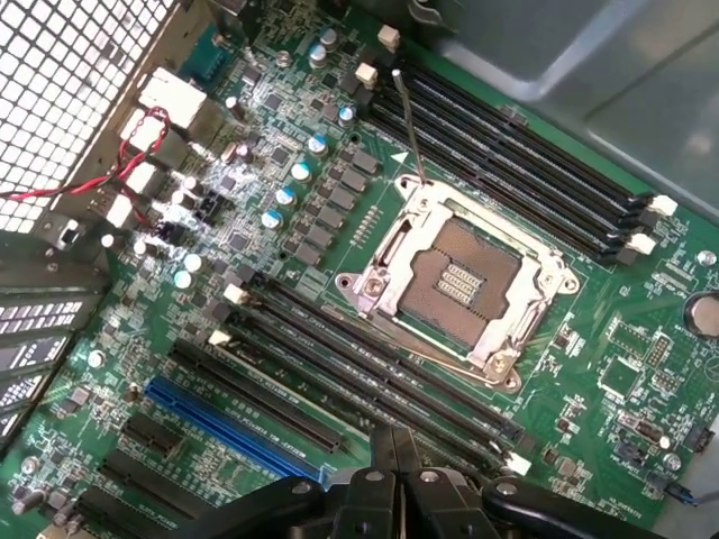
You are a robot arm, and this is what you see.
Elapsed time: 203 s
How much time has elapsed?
203 seconds have elapsed.
Checking: how far is pixel (x=387, y=176) from my camera right now?
21.6cm
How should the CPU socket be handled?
Gently, without touching the contacts.
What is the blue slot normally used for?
It is used for plugging an expansion card into the board.
At what distance from the camera does the CPU socket seen at (x=455, y=281) appear?
21.5cm
What's the camera depth reading for pixel (x=336, y=63)?
21.7cm
Depth of pixel (x=197, y=238) from the viewer?
21.4cm
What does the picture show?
A black gripper is over a green computer motherboard inside a metal case, with an empty CPU socket, black memory slots and a blue expansion slot.
